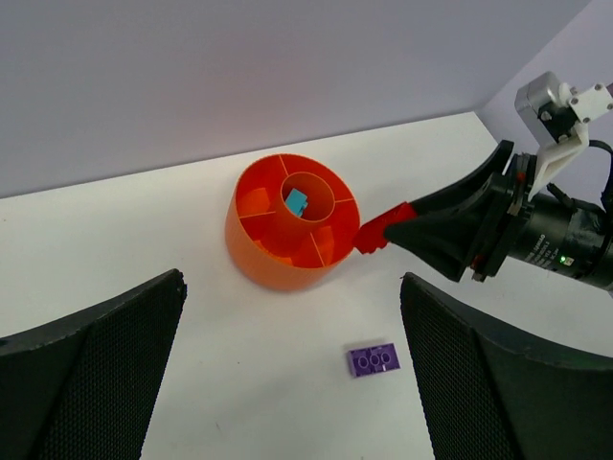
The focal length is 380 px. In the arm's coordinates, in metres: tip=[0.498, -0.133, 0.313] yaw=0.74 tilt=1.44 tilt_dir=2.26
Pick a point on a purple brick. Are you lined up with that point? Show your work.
Purple brick: at (374, 359)
Going straight down, the gripper lands at: (204, 388)
Gap right in the image ≈ 0.194 m
Gap up in the image ≈ 0.044 m
Image right, in the arm's axes = (cos(yaw), sin(yaw)) = (cos(0.74), sin(0.74)) = (0.738, 0.674)
Image up, in the arm's axes = (-sin(yaw), cos(yaw)) = (-0.674, 0.738)
Move = gap right × image right + gap up × image up = 0.194 × (0.738, 0.674) + 0.044 × (-0.674, 0.738) = (0.114, 0.163) m
Target = tip + move = (0.498, -0.133) + (0.114, 0.163) = (0.612, 0.030) m
Distance to move = √(0.114² + 0.163²) = 0.199 m
Lined up (within 0.02 m)? 0.199 ≥ 0.02, so no
